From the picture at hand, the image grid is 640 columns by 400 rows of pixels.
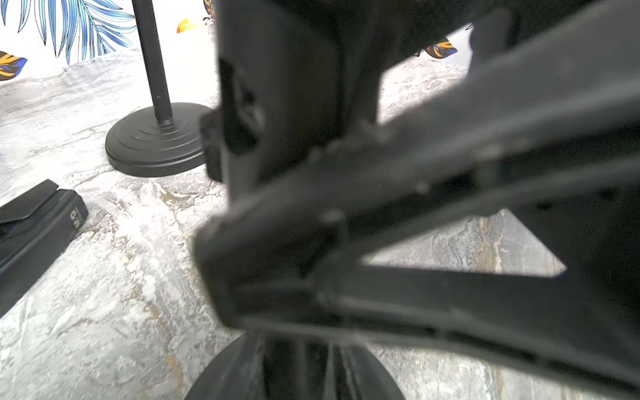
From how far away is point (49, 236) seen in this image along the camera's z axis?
18.7 cm

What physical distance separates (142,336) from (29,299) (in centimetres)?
7.7

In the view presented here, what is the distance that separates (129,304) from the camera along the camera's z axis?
0.180 m

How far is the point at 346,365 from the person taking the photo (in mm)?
78

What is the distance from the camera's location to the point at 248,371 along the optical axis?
0.075 m

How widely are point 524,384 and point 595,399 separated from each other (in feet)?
0.109

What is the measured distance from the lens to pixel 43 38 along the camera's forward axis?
16.57 inches

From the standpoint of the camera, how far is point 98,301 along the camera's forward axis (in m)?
0.179

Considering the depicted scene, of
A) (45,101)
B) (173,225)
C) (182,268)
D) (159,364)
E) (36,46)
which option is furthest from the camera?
(36,46)

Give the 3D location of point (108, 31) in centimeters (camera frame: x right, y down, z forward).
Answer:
(-38.2, -28.5, 49.6)

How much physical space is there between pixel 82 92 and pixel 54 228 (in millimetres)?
270

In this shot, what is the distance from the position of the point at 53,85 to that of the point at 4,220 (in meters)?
0.302

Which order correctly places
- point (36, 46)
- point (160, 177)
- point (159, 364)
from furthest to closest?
1. point (36, 46)
2. point (160, 177)
3. point (159, 364)

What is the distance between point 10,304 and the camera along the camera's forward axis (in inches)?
6.74

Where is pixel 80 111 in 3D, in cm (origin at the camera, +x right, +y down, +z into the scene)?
(-28.3, -9.8, 33.2)

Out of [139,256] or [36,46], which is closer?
[139,256]

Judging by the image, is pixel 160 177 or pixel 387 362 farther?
pixel 160 177

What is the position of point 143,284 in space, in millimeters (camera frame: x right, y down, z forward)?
(-111, 49, 189)

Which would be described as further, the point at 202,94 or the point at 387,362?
the point at 202,94

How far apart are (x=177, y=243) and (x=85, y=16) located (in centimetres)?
49.4

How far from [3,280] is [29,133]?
21.3 centimetres

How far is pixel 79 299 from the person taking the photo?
17.9 cm

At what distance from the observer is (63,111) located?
1.083 ft
